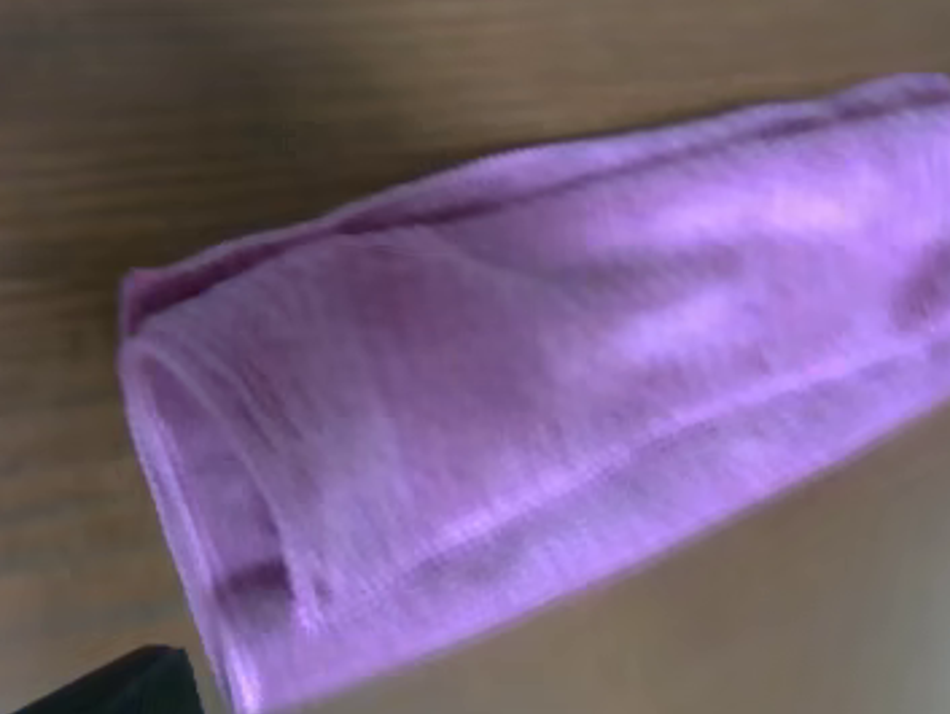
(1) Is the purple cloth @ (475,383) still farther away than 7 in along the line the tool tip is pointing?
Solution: No.
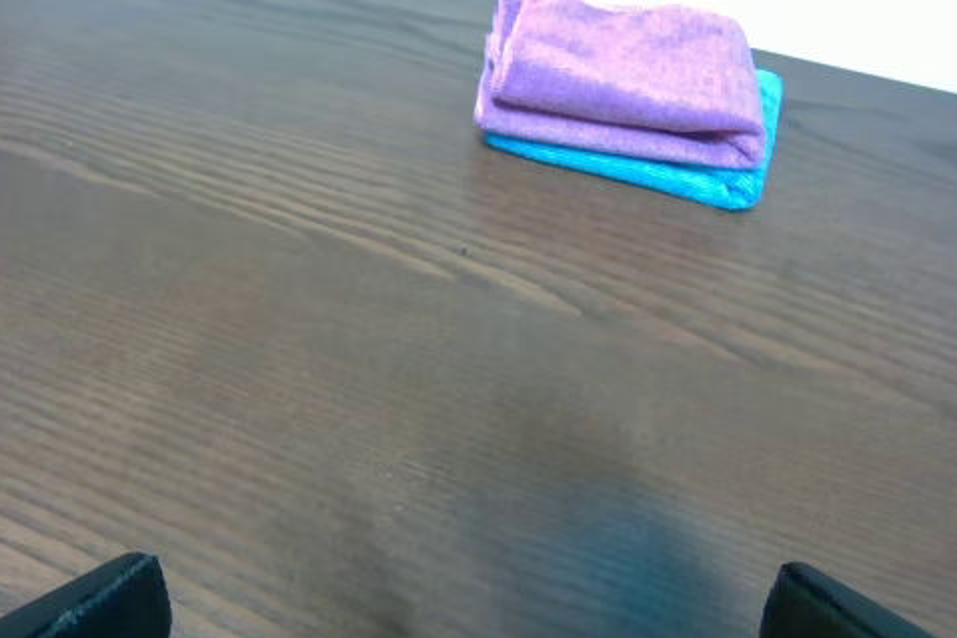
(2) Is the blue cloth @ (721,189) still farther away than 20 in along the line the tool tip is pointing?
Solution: No.
